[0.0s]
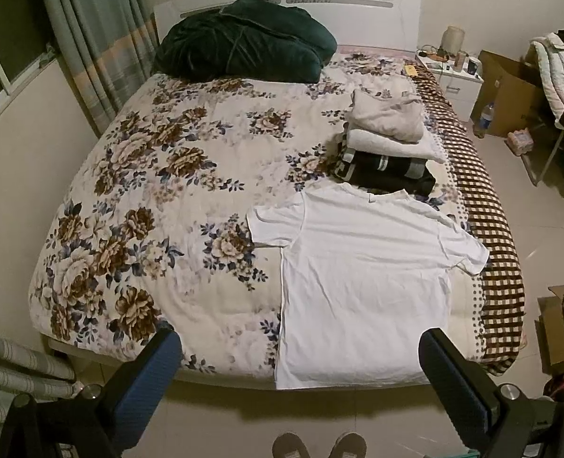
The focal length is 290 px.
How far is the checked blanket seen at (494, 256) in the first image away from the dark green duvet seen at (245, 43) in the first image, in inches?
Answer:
54.2 inches.
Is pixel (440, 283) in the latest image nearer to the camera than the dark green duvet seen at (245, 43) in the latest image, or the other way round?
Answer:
Pixel (440, 283) in the latest image.
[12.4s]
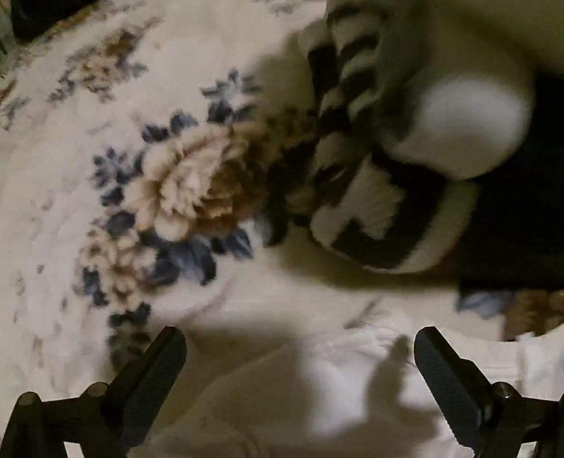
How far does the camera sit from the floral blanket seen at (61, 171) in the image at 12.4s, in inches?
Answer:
8.7 inches.
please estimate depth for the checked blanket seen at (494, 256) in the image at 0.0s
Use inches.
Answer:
25.4 inches.
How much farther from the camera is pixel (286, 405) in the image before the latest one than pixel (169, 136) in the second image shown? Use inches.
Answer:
28.1 inches.
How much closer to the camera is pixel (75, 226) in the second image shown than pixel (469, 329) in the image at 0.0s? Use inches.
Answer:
15.5 inches.
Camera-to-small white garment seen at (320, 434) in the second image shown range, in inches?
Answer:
4.7 inches.
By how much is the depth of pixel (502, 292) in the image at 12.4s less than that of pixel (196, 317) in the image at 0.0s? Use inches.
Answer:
22.3 inches.
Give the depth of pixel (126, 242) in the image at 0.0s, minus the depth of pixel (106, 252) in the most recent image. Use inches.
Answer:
25.1 inches.
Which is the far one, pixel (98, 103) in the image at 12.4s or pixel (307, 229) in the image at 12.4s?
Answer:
Pixel (98, 103) in the image at 12.4s.
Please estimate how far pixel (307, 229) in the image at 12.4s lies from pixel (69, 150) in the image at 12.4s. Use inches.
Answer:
10.2 inches.
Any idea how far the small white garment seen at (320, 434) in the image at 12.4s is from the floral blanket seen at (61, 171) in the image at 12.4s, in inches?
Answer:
12.2 inches.
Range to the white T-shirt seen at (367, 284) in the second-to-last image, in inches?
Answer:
26.5 inches.
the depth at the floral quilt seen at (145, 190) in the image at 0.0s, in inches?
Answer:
36.0 inches.
